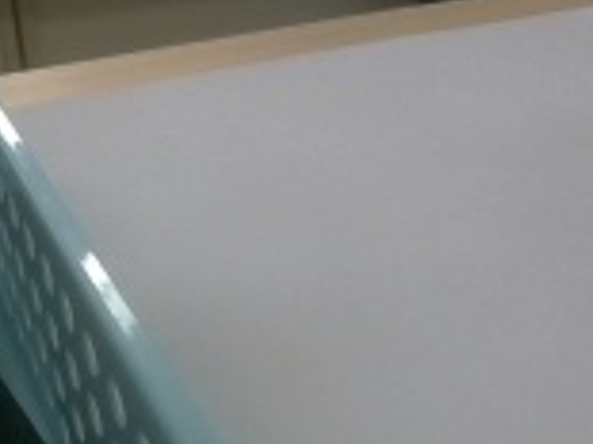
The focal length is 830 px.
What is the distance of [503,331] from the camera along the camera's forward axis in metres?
0.284

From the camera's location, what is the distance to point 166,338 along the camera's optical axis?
0.273 meters

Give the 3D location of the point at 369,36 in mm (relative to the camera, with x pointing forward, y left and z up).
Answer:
(595, -49, 126)

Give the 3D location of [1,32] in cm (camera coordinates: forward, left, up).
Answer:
(148.0, 52.4, 33.4)

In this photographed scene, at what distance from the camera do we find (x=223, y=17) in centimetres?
172.0

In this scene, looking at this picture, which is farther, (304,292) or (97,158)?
(97,158)

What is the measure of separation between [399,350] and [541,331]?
0.166 feet

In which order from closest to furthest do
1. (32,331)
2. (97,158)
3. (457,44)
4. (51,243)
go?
(51,243), (32,331), (97,158), (457,44)

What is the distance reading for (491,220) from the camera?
349mm

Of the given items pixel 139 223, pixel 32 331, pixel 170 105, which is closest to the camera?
pixel 32 331

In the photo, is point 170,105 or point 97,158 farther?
point 170,105

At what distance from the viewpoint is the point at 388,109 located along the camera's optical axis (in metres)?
0.439

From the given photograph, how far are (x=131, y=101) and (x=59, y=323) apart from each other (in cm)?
26.8

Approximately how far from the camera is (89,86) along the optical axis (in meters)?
0.506

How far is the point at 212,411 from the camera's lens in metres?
0.244

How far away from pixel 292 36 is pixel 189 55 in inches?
3.15

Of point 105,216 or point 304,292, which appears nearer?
point 304,292

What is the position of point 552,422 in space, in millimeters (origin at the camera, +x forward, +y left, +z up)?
(248, -76, -60)

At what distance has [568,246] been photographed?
1.090 ft

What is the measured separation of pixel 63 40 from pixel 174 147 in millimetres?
1255

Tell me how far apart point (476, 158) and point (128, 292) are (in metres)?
0.183

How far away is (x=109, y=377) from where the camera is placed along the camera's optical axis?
150 mm

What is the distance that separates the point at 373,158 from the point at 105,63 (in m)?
0.227
